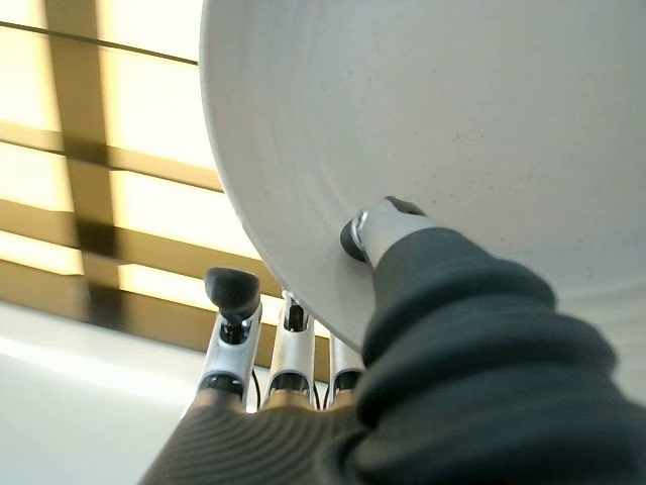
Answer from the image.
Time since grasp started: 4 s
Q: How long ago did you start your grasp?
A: 4 seconds ago
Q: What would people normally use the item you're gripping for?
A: Serving or eating food
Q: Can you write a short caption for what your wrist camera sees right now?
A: A robot hand grips a pale round dish in front of bright, sunlit slats.
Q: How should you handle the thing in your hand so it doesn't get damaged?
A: Keep a steady, gentle grip on its rim and avoid knocking it against anything hard.
Q: Checking: how far is the white plate located at 454,121 from my camera right now?
A: 14.1 centimeters.
Q: What distance is the point at 542,102 from the camera at?
A: 13.7 centimeters.
